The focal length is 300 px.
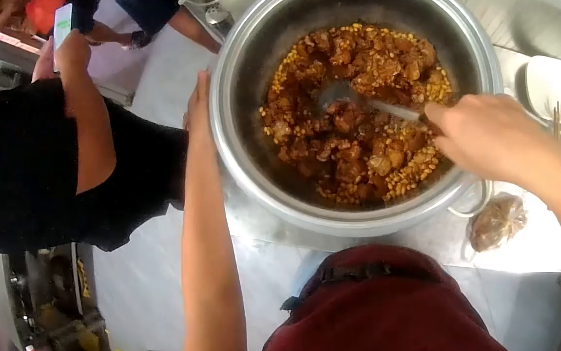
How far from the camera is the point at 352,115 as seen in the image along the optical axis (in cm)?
46.0

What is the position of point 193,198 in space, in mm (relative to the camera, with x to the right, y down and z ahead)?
(-113, 28, 373)

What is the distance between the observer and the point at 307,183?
1.573ft

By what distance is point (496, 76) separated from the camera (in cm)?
28.1

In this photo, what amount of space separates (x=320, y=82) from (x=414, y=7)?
19.4 cm

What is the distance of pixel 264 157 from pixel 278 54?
180 mm

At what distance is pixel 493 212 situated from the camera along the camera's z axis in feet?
1.52

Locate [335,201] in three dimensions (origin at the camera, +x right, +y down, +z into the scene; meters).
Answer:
(0.082, 0.039, 0.445)

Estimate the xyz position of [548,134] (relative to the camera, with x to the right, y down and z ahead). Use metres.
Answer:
(0.195, -0.035, 0.155)

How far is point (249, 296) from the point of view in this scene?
126.5 centimetres

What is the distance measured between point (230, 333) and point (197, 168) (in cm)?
20.5

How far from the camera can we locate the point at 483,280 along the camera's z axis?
44.70 inches

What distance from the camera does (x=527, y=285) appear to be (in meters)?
1.06

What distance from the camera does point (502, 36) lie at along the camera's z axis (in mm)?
455

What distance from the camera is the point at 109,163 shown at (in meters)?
0.42
